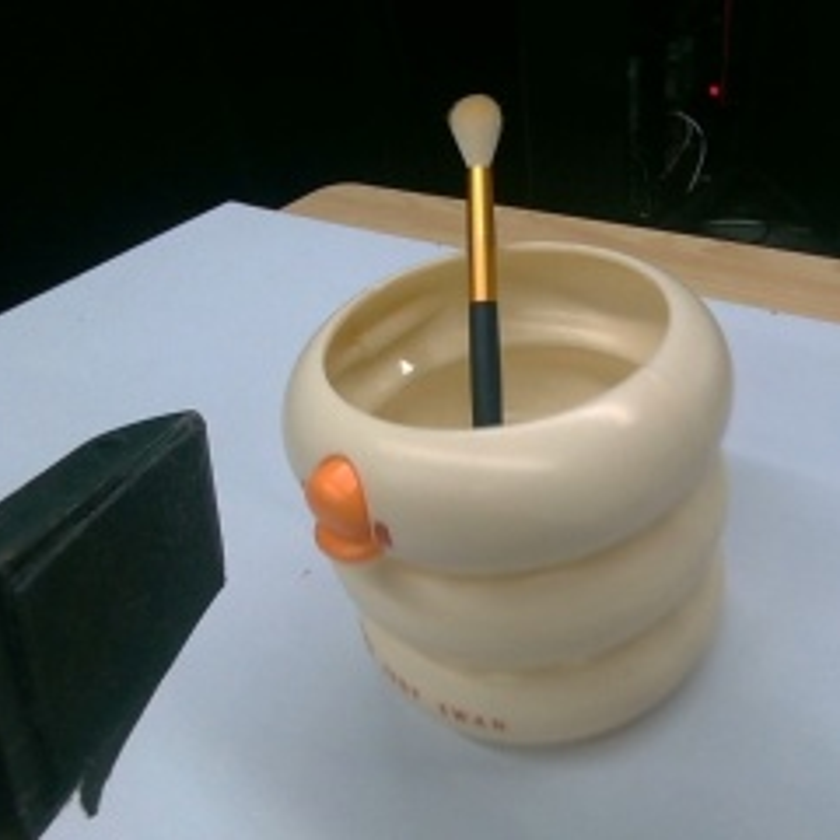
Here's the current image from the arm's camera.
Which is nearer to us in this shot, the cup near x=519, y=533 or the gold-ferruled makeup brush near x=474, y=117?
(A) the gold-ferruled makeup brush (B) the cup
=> B
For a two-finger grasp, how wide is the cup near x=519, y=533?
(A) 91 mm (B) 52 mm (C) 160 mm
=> A
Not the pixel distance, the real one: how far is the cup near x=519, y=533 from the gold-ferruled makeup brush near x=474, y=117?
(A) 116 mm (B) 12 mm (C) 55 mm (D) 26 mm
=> A
